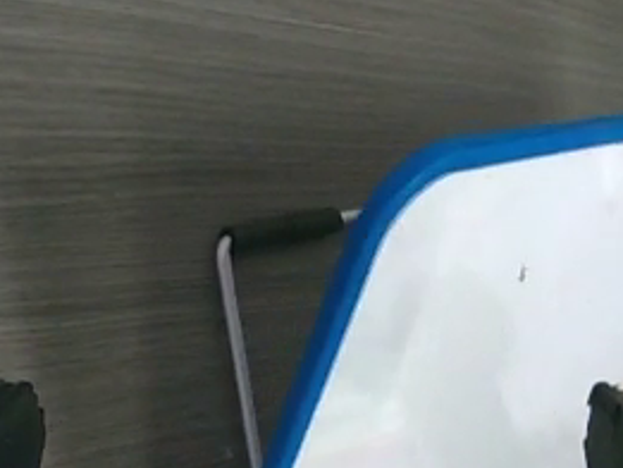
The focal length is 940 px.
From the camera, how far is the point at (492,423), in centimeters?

29.2 centimeters

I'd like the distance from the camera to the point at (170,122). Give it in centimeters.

31.7 centimeters

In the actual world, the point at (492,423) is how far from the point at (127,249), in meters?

0.129 meters

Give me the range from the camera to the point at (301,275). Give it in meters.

0.354 meters

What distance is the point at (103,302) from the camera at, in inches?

11.6 inches

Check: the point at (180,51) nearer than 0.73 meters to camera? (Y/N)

Y

